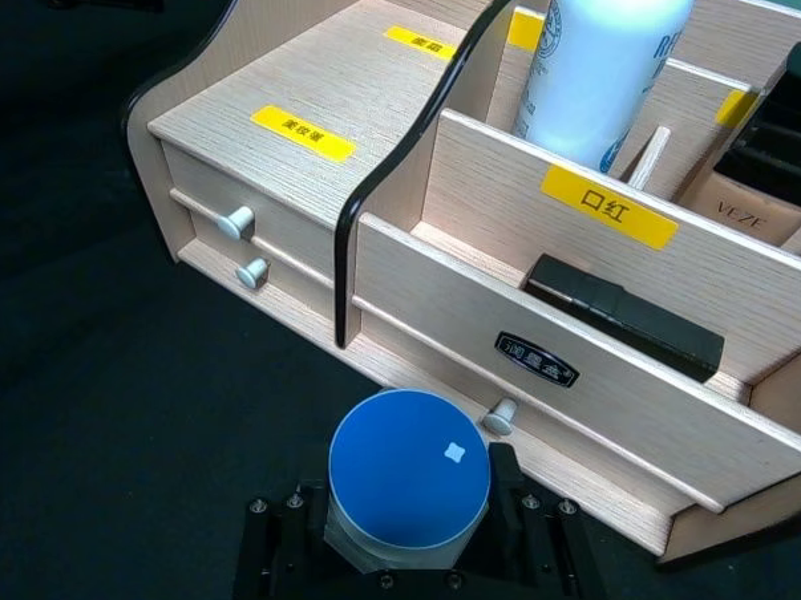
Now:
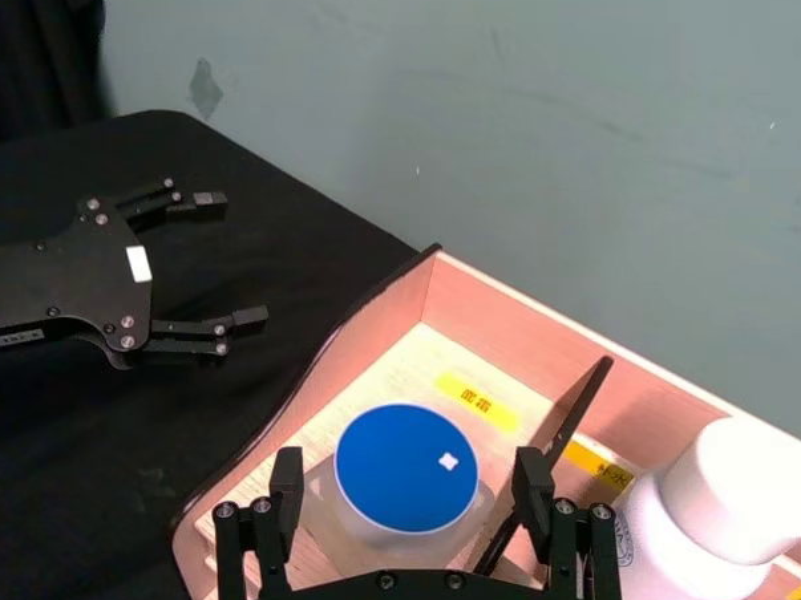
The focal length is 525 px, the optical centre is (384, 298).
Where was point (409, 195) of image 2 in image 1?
out of view
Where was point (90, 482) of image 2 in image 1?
[58, 182]
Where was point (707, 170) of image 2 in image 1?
out of view
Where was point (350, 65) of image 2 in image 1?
out of view
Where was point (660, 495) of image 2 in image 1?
out of view
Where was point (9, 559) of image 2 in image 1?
out of view
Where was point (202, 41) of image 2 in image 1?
out of view
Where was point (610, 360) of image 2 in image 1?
out of view
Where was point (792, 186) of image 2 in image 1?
out of view
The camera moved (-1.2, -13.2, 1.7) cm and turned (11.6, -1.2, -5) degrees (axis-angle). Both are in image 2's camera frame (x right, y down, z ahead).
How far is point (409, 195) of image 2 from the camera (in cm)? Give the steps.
Same point in image 1: out of view, so can't triangulate
Depth ≈ 51.4 cm
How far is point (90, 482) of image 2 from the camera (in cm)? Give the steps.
Same point in image 1: (58, 182)
Lens distortion: small
Corrected for the turn = (58, 182) rotated by (-11.6, 1.2, 5) degrees = (88, 265)
Disparity in y = 265 - 482 = -217 px
Pixels from centre = 265 - 298 = -33 px
Depth = (focal length × move down - pixels from centre × move ahead) / disparity = (525 × (-13.2) - (-33) × 1.7) / (-217) = (-6930 - (-56.1)) / (-217) = -6873.9 / (-217) = 31.7 cm
